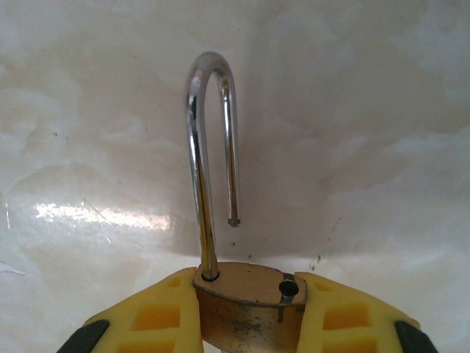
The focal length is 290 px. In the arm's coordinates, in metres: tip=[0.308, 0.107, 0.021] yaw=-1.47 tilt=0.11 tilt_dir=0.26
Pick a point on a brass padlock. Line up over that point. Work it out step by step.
Brass padlock: at (246, 301)
Spot straight below the gripper: (237, 262)
Offset right in the picture ≈ 0.002 m
Offset up in the picture ≈ 0.014 m (measured parallel to the ground, though from here the point appears below the landing spot)
Picture right, in the arm's axes = (cos(yaw), sin(yaw)) = (cos(-1.47), sin(-1.47)) = (0.101, -0.995)
Picture up, in the arm's axes = (-sin(yaw), cos(yaw)) = (0.995, 0.101)
Move = offset right × picture right + offset up × picture up = 0.002 × (0.101, -0.995) + 0.014 × (0.995, 0.101) = (0.014, -0.001) m
Target = tip + move = (0.308, 0.107) + (0.014, -0.001) = (0.322, 0.106) m
Length of the move = √(0.014² + (-0.001)²) = 0.014 m
Lined up already (within 0.02 m)? 0.014 < 0.02, so yes
